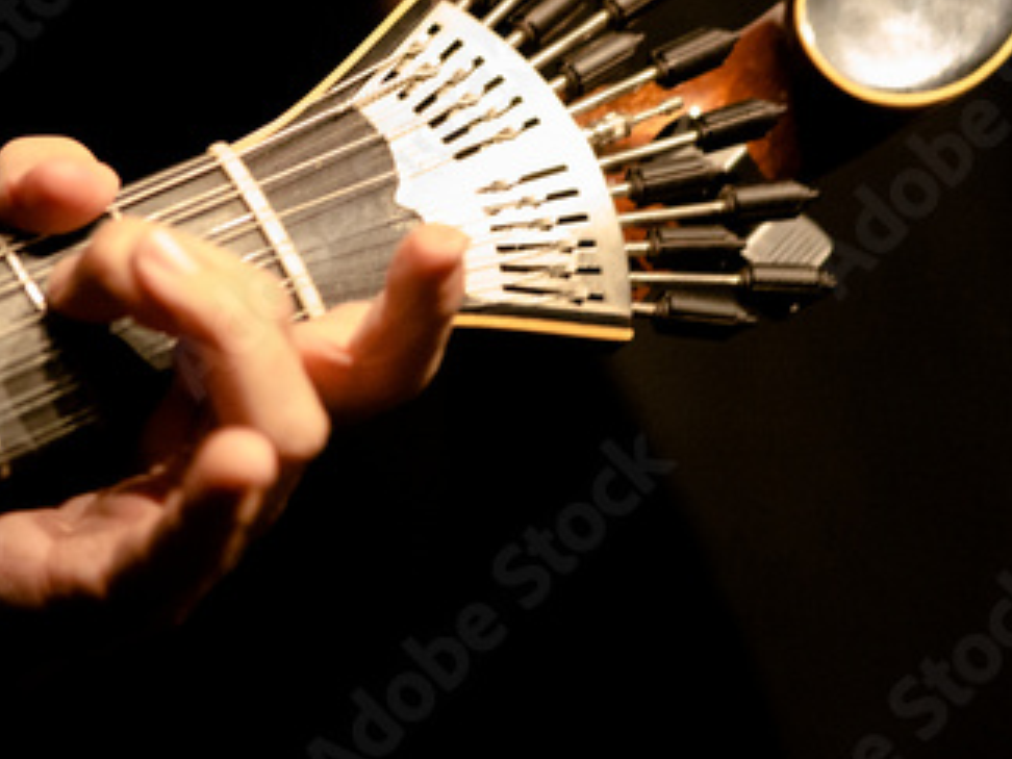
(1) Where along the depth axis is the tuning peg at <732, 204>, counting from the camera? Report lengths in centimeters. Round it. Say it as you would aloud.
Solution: twenty-five centimetres
